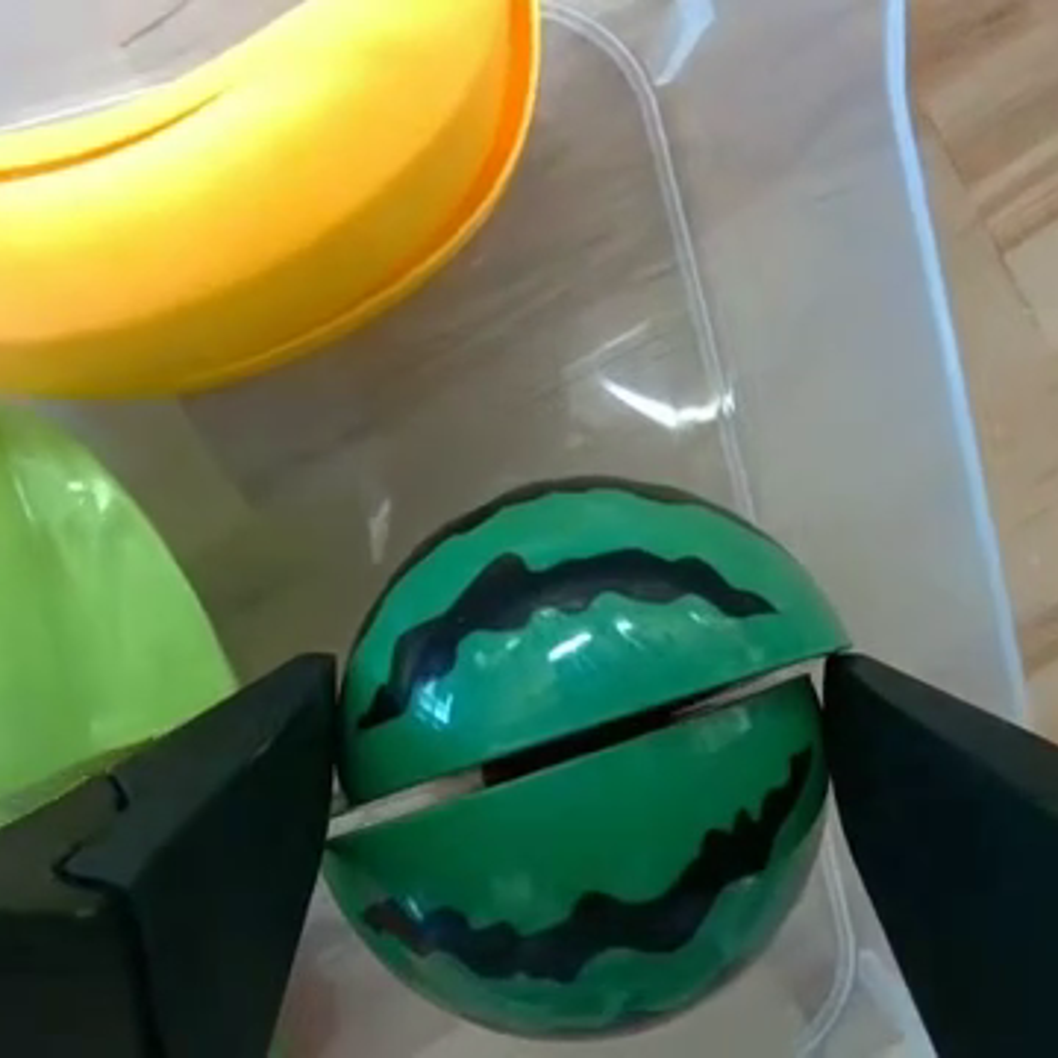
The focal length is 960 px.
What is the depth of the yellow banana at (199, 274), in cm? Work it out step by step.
Actual size ~ 3.3 cm
Edges: (147, 89), (230, 380)
Size in the image = sqrt((230 - 147)**2 + (380 - 89)**2) = 303 px
Depth = focal length * actual size / size in the image = 960 * 3.3 / 303 = 10.5 cm
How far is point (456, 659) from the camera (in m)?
0.09
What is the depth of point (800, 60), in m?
0.14
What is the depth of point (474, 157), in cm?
11.4
